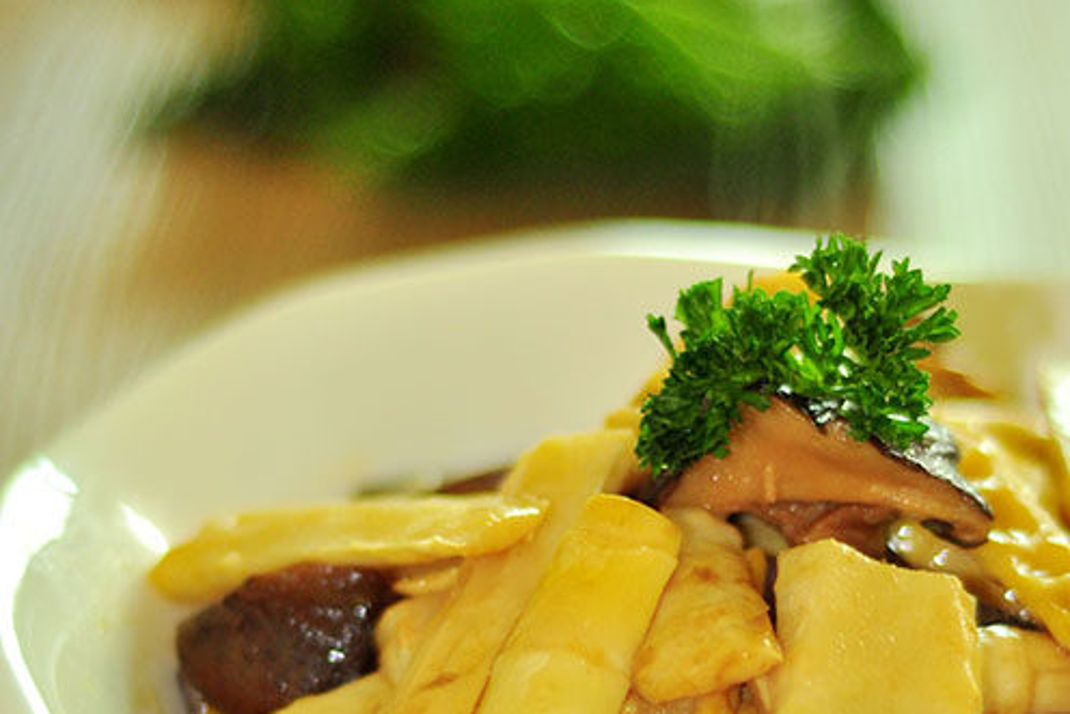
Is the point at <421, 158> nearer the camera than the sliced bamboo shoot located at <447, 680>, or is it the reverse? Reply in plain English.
That would be the sliced bamboo shoot located at <447, 680>.
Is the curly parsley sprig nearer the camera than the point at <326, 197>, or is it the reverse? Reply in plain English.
That would be the curly parsley sprig.
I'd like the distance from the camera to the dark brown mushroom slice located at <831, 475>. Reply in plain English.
Its depth is about 33.8 cm.
